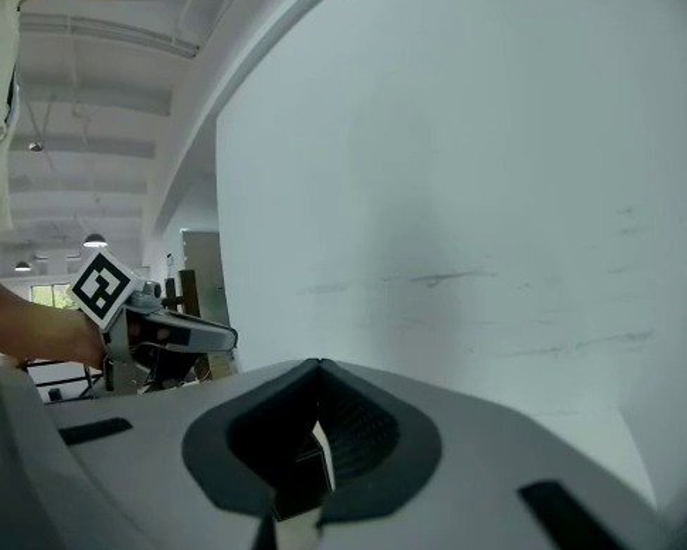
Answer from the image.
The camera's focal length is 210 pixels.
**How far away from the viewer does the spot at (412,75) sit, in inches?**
roughly 14.2in

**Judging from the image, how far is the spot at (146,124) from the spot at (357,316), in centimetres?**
roughly 386.5cm

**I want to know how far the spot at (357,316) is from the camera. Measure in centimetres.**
roughly 52.7cm

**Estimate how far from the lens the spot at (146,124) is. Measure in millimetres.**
roughly 1881mm

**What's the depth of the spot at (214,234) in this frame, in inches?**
roughly 150.6in

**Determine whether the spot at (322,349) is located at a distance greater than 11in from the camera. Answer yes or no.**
yes

